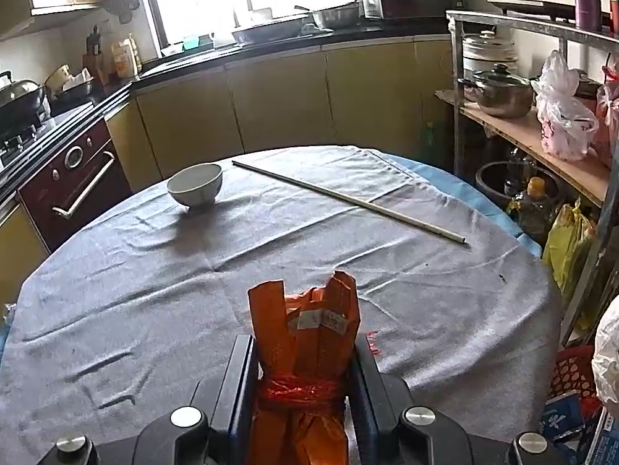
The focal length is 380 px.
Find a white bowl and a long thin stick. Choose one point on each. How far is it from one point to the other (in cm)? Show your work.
White bowl: pixel (195, 185), depth: about 72.2 cm
Long thin stick: pixel (347, 198), depth: about 64.1 cm
Offset in the image plane: about 28.8 cm
Depth offset = 72.2 - 64.1 = 8.1 cm
Total distance = sqrt(offset in the image plane^2 + depth offset^2) = sqrt(28.8^2 + 8.1^2) = 29.9 cm
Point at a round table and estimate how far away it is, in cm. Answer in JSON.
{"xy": [204, 293], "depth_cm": 50.9}
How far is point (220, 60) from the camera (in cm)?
146.3
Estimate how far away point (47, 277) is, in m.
0.61
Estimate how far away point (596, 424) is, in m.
0.31
